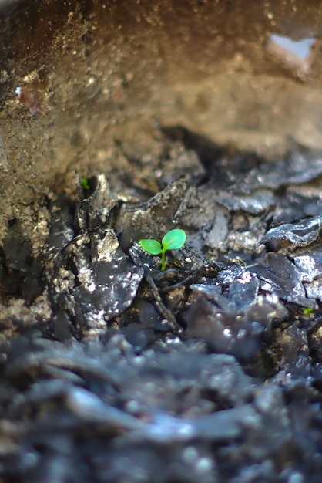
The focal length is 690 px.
[request] how long is the seedling pair of leaves actually, not in the image
In centimeters, please.
[reply] 1.4
